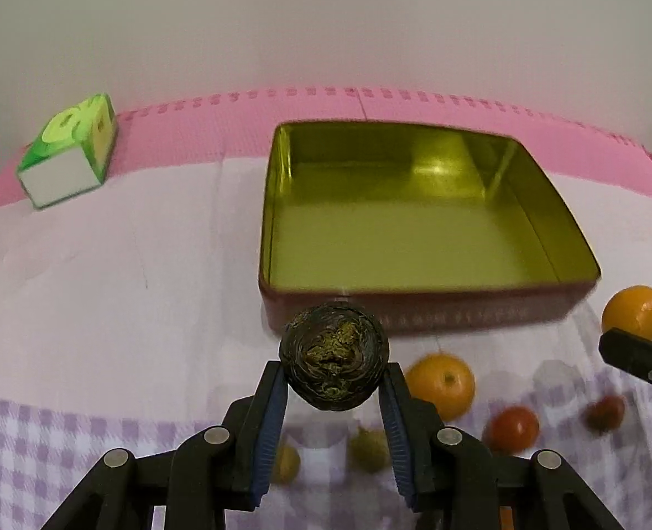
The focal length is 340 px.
Of the pair the green tissue box located at (70,157) and the dark wrinkled round fruit located at (334,355), the one farther out is the green tissue box.
Of the pair the red tomato located at (514,429) and point (433,137), the one farther out is point (433,137).
Of the pair the gold-lined tin located at (418,290) and point (145,292), the one farther out is point (145,292).
Of the pair point (507,71) and point (603,292), the one farther out is point (507,71).
Of the pair point (359,284) and point (519,107), the one farther out is point (519,107).
